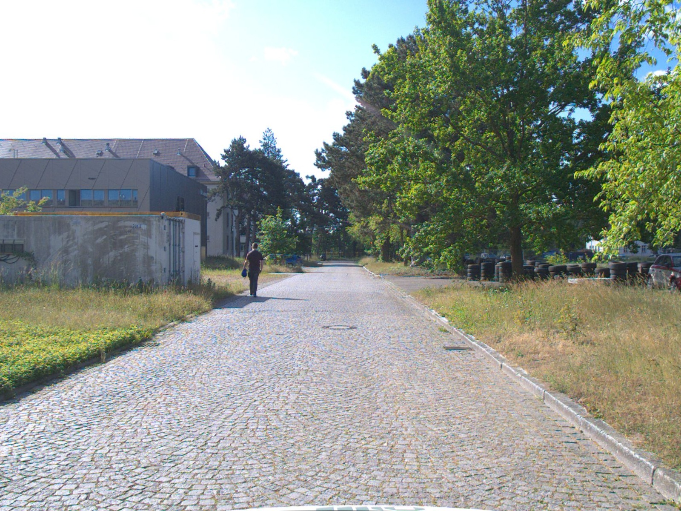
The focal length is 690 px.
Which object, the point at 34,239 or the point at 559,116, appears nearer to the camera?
the point at 34,239

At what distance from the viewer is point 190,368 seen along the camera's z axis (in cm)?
938

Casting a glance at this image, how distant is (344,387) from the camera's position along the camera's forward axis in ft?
26.2

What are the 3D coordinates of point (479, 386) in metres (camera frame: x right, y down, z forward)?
(1.68, 1.50, 8.28)

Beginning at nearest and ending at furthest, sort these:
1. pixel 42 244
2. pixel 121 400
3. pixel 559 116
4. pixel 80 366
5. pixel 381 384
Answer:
pixel 121 400 < pixel 381 384 < pixel 80 366 < pixel 42 244 < pixel 559 116

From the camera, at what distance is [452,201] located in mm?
25564

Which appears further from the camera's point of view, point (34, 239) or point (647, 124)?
point (34, 239)

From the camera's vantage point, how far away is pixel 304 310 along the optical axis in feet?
60.4

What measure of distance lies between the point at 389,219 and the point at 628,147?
46.8 m

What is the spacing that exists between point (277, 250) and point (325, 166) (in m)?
13.8

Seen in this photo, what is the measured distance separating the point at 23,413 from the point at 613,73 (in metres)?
7.44

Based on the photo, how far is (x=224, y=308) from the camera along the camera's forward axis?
745 inches

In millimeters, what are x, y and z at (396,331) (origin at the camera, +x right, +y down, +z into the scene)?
(1157, 1482, 14178)

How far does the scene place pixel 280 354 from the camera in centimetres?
1072

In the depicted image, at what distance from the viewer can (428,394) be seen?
300 inches

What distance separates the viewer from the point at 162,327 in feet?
47.1

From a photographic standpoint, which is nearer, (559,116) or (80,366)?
(80,366)

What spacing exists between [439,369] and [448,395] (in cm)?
180

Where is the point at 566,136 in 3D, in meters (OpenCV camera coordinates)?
(7.09, -3.57, 21.59)

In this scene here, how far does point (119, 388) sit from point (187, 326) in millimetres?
6843

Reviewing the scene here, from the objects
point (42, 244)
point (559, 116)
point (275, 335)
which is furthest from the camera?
point (559, 116)

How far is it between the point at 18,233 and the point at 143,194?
45.5 metres

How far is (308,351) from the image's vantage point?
10994 mm
